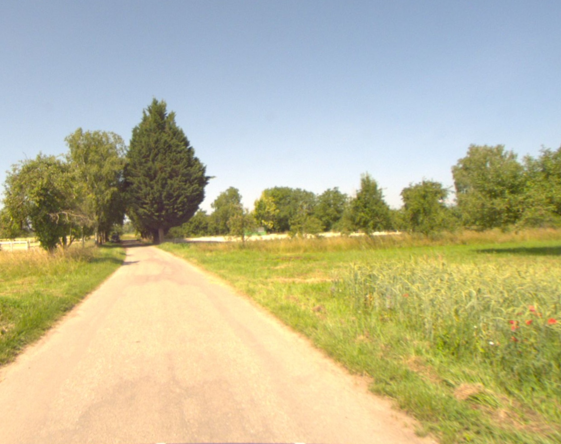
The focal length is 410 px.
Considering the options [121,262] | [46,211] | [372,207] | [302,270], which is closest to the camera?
[302,270]

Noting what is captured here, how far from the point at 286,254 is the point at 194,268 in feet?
32.5

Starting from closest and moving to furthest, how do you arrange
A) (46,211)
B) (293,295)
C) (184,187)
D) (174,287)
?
1. (293,295)
2. (174,287)
3. (46,211)
4. (184,187)

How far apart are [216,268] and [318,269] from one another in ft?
12.9

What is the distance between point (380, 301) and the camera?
7154 millimetres

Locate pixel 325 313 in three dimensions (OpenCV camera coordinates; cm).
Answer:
(64, 155, 741)

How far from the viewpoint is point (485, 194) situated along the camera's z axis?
83.2 ft

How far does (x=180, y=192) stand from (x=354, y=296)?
43036 mm

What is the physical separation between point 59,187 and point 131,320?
12904 mm

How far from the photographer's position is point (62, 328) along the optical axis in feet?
21.7

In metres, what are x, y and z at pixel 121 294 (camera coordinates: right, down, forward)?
(-4.44, 2.00, 10.68)

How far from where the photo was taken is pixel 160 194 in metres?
45.9

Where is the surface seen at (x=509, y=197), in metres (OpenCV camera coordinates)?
(9.16, -0.97, 21.28)

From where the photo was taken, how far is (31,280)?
14.4 metres

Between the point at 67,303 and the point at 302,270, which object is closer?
the point at 67,303

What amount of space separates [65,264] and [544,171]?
2117 cm

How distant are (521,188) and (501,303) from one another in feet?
65.5

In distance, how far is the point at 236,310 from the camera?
333 inches

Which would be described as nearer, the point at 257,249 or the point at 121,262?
the point at 121,262

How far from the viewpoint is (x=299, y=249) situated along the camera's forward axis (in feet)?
101

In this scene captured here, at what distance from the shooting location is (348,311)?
292 inches

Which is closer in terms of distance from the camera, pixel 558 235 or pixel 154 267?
pixel 154 267

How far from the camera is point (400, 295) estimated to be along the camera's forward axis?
255 inches
